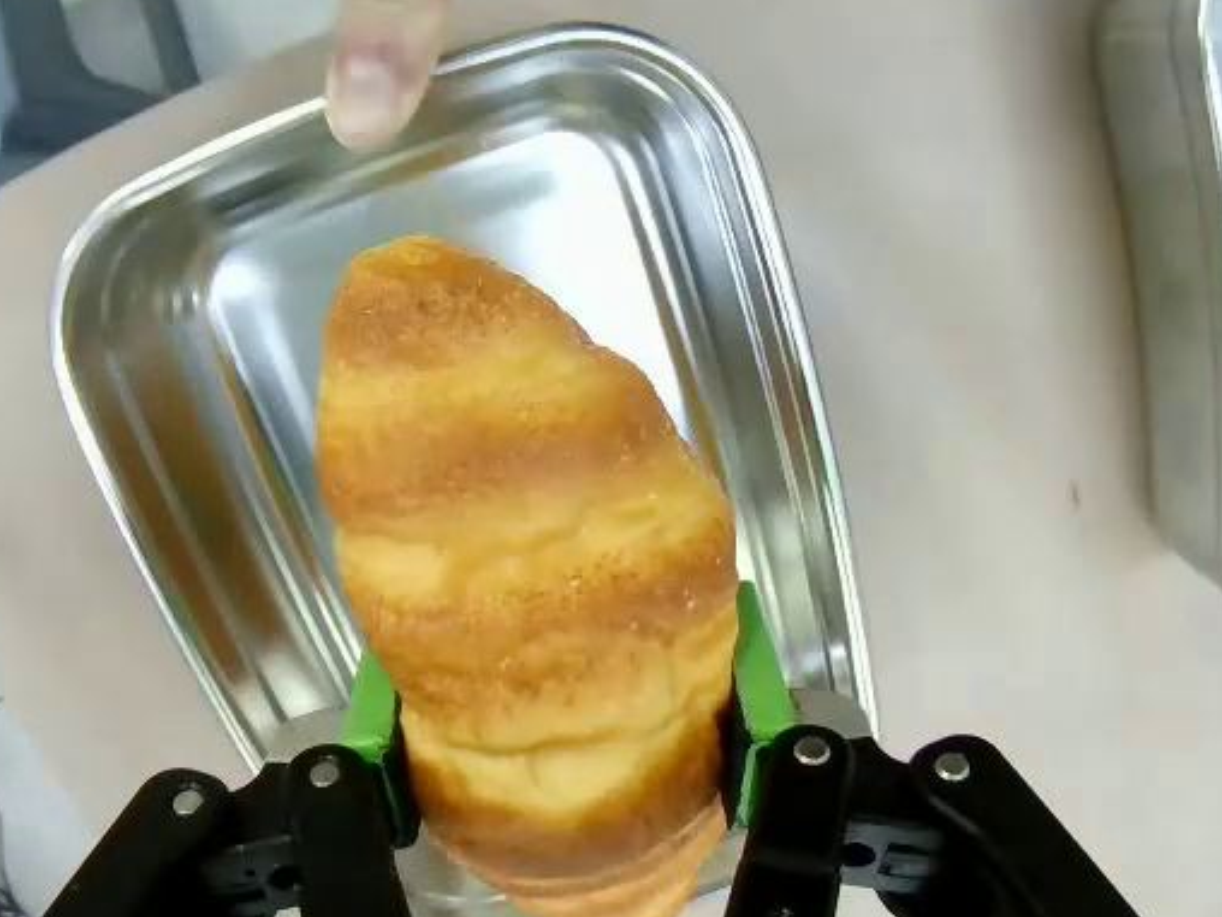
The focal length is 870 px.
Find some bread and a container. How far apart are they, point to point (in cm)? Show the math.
Bread: at (530, 574), depth: about 11.1 cm
Container: at (554, 234), depth: about 19.3 cm
Gap across the image: about 6.1 cm
Depth gap = 19.3 - 11.1 = 8.2 cm
Distance = sqrt(gap across the image^2 + depth gap^2) = sqrt(6.1^2 + 8.2^2) = 10.2 cm
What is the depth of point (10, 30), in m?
0.59
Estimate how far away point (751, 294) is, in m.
0.15
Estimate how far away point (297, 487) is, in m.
0.21
